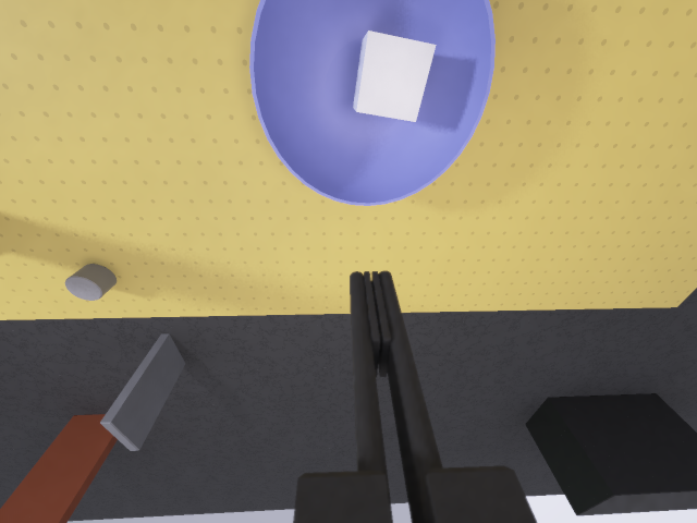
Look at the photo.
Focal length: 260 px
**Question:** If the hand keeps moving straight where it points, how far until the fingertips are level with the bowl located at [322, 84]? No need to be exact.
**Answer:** 22 cm.

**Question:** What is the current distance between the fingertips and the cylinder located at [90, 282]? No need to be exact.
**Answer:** 40 cm.

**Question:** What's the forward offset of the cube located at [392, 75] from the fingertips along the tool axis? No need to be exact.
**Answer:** 16 cm.

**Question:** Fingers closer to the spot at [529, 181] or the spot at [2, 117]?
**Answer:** The spot at [529, 181].

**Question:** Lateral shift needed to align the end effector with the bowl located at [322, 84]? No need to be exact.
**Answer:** Left: 3 cm.

